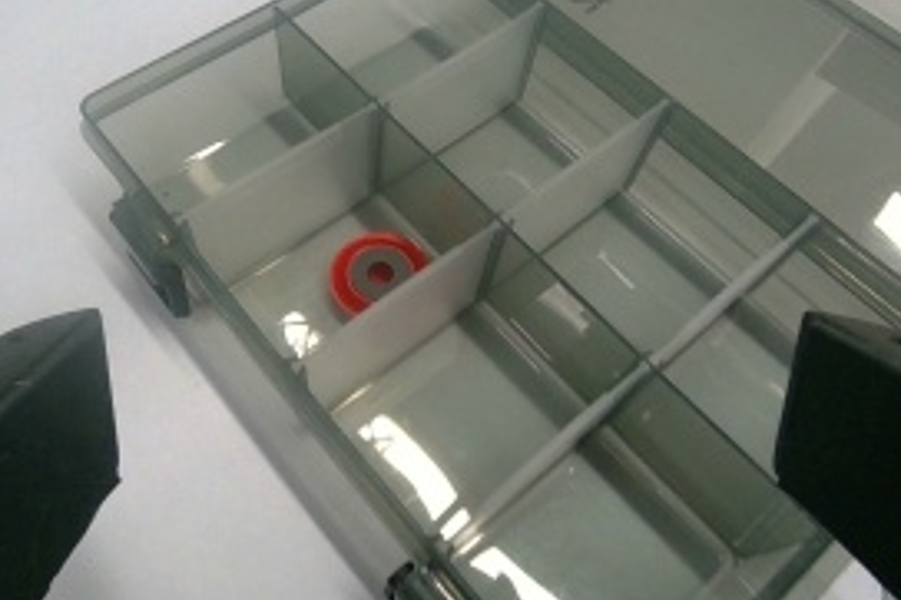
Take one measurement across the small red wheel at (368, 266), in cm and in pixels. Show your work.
Physical size ~ 2.8 cm
Edge pixels: (333, 291), (409, 239)
Size in pixels = sqrt((409 - 333)**2 + (291 - 239)**2) = 92 px
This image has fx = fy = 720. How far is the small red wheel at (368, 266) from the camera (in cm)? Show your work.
Depth = focal length * physical size / size in pixels = 720 * 2.8 / 92 = 21.9 cm
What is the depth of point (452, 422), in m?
0.195
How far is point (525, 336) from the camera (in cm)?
20.2
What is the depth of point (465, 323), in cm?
20.7
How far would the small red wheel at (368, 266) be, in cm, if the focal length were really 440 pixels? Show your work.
Depth = focal length * physical size / size in pixels = 440 * 2.8 / 92 = 13.4 cm
